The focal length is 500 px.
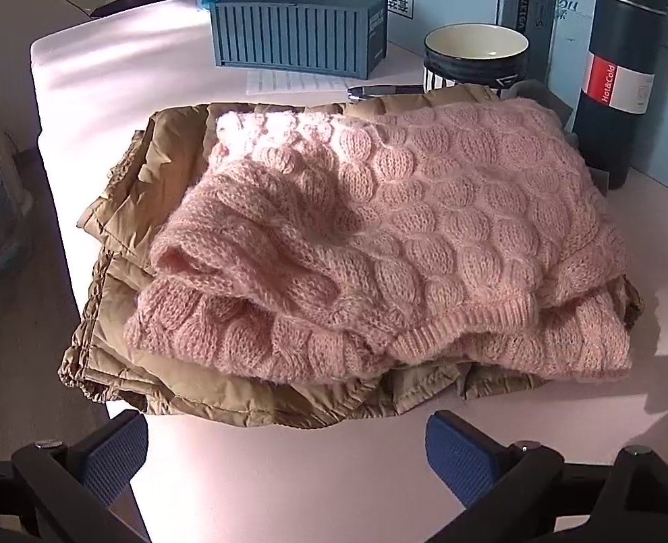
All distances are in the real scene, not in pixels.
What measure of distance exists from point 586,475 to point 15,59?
2066 millimetres

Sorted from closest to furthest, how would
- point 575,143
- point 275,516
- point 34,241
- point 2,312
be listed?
point 275,516 → point 575,143 → point 2,312 → point 34,241

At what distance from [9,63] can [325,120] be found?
6.016ft

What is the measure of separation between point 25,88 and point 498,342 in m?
1.990

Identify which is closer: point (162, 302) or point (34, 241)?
point (162, 302)

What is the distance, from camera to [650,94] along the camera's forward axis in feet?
1.336

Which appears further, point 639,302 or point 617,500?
point 639,302

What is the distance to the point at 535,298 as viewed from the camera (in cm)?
20.1

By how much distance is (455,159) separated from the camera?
0.912 ft

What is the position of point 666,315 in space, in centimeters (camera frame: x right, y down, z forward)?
(24.1, 2.8, 30.7)

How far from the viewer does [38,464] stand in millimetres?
78

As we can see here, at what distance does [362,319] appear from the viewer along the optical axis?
7.96 inches

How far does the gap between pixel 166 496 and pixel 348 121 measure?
0.231 meters

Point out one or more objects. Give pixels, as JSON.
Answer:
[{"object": "tan quilted garment", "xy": [117, 345]}]

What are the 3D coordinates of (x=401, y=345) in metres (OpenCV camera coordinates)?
(0.028, 0.030, 0.205)

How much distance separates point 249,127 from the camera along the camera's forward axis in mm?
292

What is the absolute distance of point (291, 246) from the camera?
0.216 metres

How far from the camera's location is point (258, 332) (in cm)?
21.9
